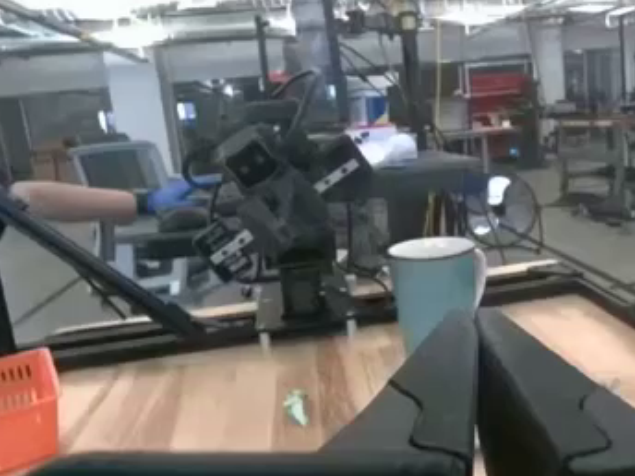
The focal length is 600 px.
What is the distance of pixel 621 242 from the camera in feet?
12.560

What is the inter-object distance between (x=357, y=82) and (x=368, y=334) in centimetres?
112.5

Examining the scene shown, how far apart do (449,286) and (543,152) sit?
12.934ft

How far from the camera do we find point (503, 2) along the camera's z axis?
4.005m

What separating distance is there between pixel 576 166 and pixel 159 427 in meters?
4.187

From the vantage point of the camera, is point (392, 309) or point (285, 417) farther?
point (392, 309)

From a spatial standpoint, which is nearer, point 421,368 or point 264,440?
point 421,368

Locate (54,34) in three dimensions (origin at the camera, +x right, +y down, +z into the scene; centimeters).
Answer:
(-164.3, -129.8, 409.4)

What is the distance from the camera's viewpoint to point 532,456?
0.067 metres

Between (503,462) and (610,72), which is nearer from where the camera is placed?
(503,462)

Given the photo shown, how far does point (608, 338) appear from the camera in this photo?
0.619 metres

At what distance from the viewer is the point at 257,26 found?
4.070 metres

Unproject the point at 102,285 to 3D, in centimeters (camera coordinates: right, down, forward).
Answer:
(-25.7, 5.7, 78.5)

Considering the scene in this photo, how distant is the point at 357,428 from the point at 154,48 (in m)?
4.389

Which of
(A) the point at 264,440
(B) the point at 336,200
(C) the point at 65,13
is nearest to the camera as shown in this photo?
(A) the point at 264,440

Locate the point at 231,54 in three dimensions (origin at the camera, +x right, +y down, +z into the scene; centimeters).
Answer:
(-55.7, -123.0, 414.5)

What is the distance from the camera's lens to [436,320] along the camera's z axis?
24.69 inches

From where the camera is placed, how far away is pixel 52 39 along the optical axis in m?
4.099

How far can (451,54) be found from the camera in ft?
13.591

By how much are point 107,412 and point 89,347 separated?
0.178 meters

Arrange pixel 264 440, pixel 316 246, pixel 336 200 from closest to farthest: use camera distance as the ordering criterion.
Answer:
pixel 264 440, pixel 336 200, pixel 316 246

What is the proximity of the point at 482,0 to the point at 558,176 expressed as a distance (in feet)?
4.454

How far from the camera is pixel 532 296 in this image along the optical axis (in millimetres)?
781
